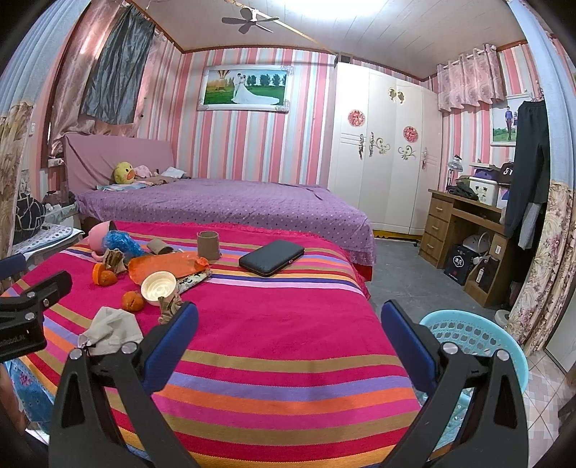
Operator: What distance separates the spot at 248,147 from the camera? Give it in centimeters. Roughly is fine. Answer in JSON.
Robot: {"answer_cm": 289}
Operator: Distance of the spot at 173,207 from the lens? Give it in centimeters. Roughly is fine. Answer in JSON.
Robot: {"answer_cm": 113}
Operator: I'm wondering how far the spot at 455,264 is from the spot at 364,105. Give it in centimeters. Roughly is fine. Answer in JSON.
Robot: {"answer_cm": 200}
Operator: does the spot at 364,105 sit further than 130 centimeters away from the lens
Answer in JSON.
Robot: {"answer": true}
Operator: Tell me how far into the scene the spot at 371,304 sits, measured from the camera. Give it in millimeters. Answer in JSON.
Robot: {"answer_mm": 1233}
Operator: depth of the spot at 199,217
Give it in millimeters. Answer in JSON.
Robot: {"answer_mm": 1138}
